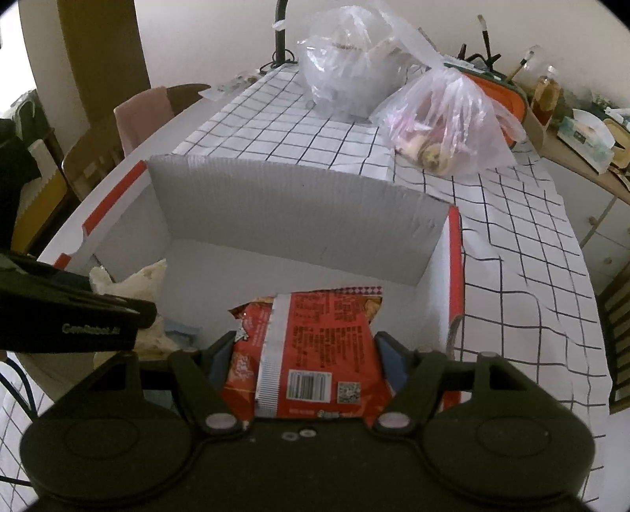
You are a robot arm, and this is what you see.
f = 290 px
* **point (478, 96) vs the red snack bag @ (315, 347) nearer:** the red snack bag @ (315, 347)
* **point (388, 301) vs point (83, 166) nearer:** point (388, 301)
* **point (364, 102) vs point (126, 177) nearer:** point (126, 177)
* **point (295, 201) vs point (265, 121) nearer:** point (295, 201)
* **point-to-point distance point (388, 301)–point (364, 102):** 37.3 cm
